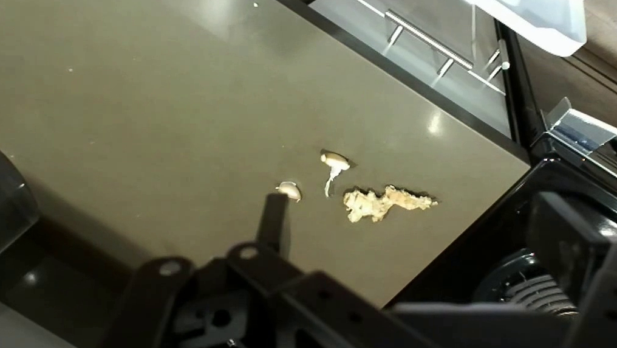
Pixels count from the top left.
Tell me the distance from the viewpoint to point (91, 110). (in m) Digits only.
Answer:
0.616
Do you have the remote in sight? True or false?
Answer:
false
Point to a dark counter, then give the depth in m.
Answer:
(150, 100), 0.573 metres
Camera-to-point (402, 285) range? (in m) Digits only.
Answer:
0.595
